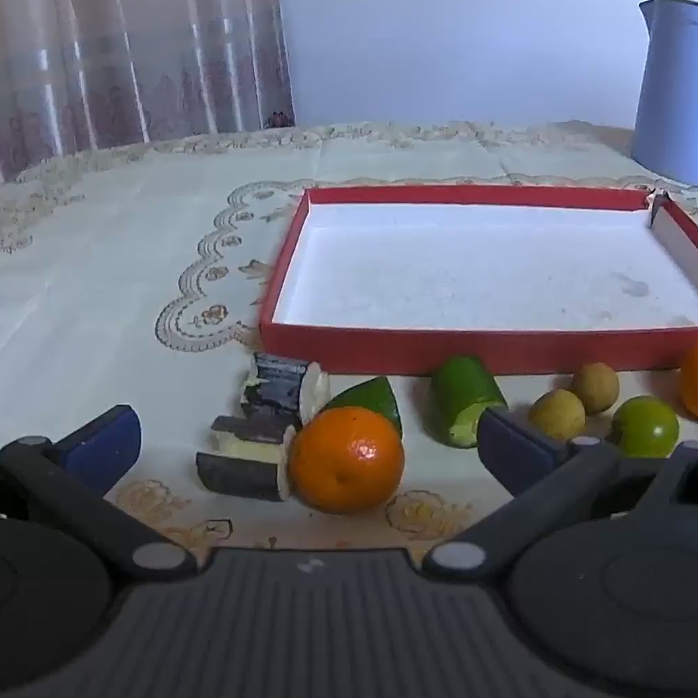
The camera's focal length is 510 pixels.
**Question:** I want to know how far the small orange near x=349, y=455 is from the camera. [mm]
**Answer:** around 181 mm

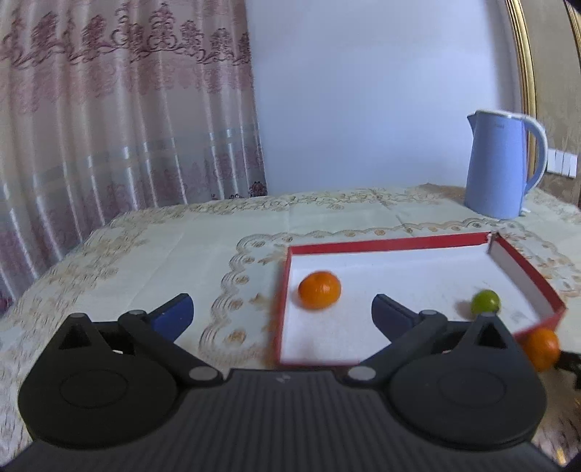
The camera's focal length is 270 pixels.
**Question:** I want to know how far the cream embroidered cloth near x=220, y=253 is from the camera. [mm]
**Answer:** around 419 mm

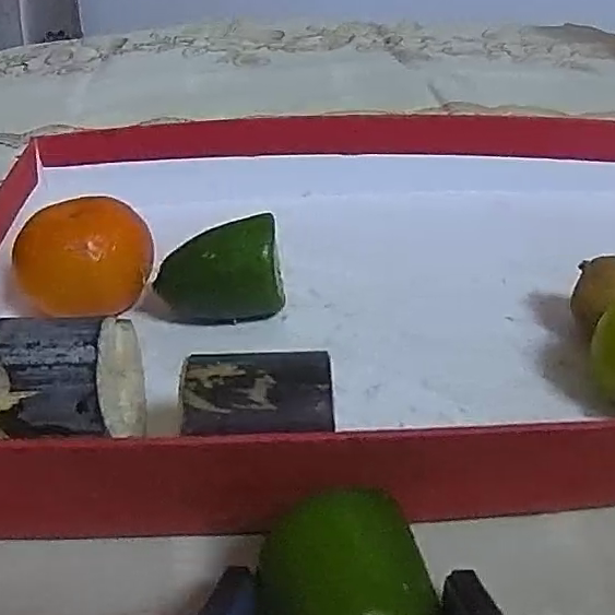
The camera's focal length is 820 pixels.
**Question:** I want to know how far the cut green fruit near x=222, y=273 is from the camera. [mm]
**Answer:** around 234 mm

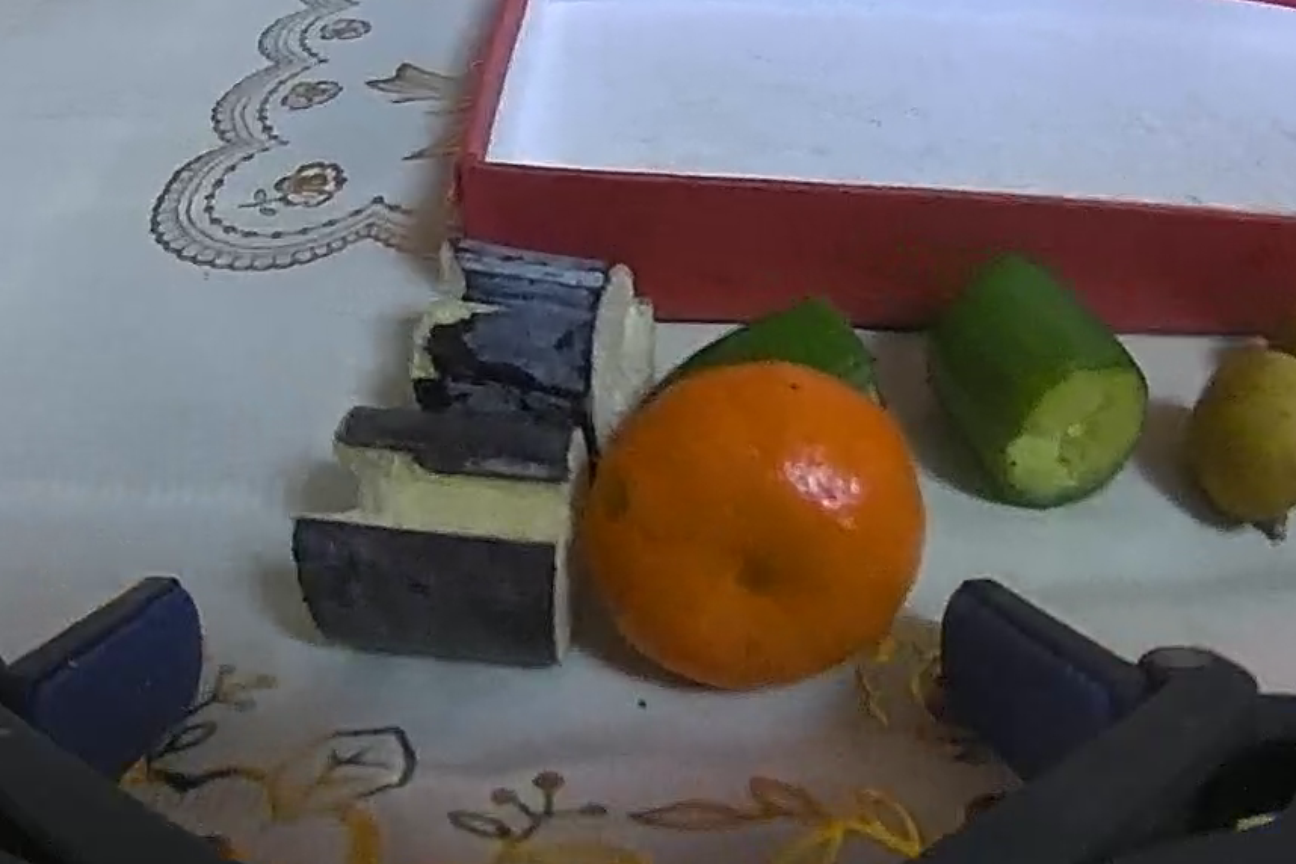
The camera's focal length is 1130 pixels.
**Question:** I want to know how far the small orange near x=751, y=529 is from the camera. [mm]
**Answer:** around 132 mm

